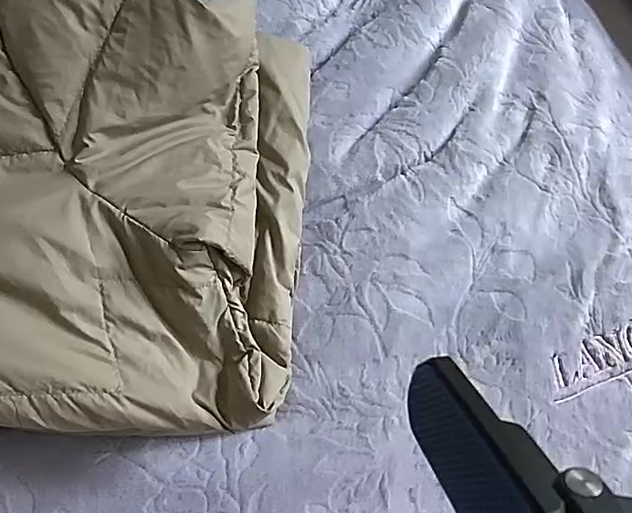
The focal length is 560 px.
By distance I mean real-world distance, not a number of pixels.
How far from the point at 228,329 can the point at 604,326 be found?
270 millimetres

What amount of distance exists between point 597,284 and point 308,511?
0.820 ft

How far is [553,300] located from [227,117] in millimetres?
248

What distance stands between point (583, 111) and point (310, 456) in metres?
0.337

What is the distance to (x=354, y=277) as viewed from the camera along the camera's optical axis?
0.355m

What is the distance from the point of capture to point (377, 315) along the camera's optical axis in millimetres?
351

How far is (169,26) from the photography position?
0.835ft

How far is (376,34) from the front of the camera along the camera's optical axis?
0.418 meters

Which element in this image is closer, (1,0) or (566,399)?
(1,0)

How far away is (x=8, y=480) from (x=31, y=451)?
23 millimetres

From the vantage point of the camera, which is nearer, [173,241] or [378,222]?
[173,241]

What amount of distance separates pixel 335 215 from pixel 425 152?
8.5 cm

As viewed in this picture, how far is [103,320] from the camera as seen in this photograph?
246 mm

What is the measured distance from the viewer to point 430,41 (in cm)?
42.6

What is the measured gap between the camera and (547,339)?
356 mm

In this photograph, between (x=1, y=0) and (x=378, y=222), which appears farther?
(x=378, y=222)

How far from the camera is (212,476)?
0.298 meters

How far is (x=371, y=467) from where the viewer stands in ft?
1.030

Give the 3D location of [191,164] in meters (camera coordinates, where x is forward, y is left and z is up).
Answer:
(0.271, 0.061, 0.045)

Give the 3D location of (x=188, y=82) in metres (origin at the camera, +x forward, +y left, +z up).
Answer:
(0.268, 0.062, 0.087)

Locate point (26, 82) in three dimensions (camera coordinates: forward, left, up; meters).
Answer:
(0.246, 0.143, 0.088)
